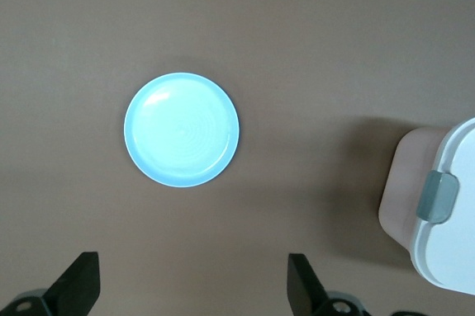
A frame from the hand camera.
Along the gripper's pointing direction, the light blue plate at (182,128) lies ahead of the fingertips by 37cm.
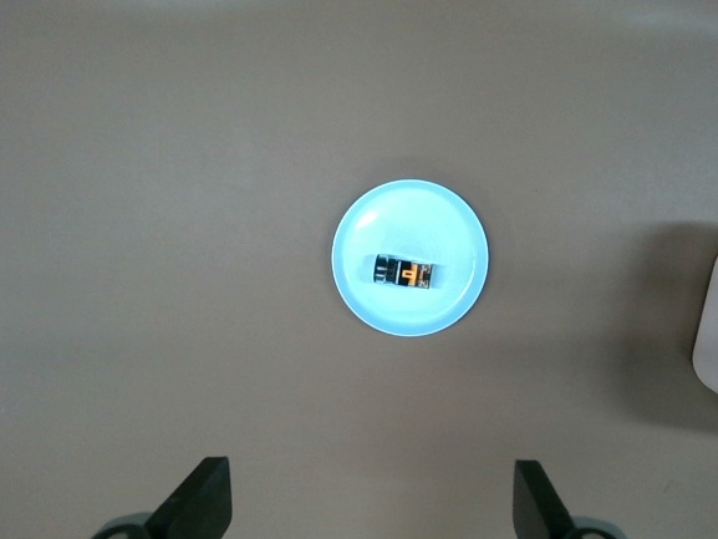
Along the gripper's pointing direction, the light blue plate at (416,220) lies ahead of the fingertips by 43cm.
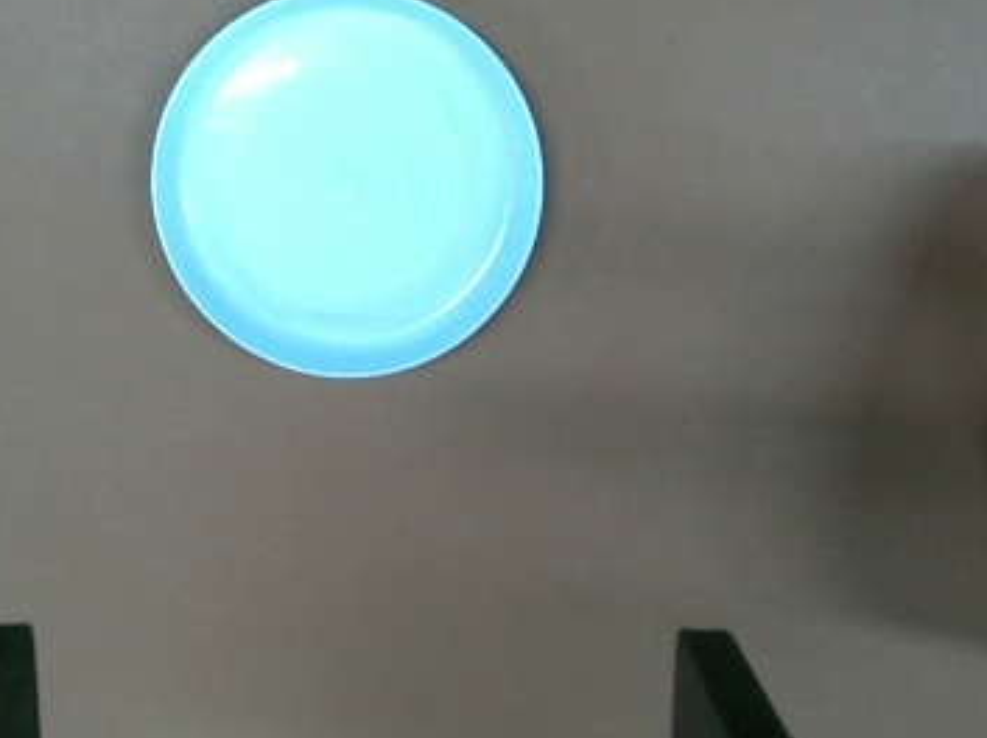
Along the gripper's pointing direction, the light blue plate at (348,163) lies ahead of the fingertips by 37cm.
